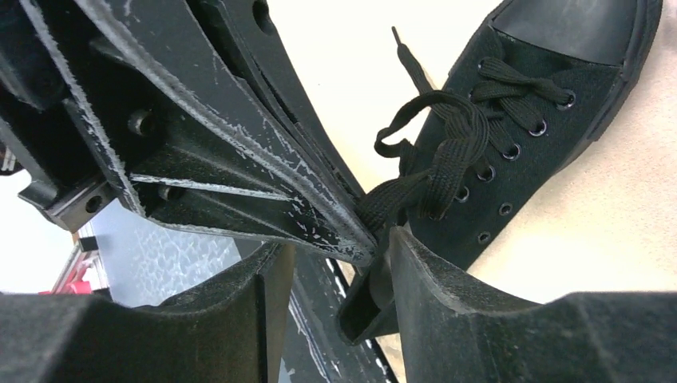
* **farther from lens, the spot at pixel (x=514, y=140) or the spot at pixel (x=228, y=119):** the spot at pixel (x=514, y=140)
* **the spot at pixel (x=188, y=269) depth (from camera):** 45.5cm
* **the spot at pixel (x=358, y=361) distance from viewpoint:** 29.9cm
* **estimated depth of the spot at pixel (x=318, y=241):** 11.7cm
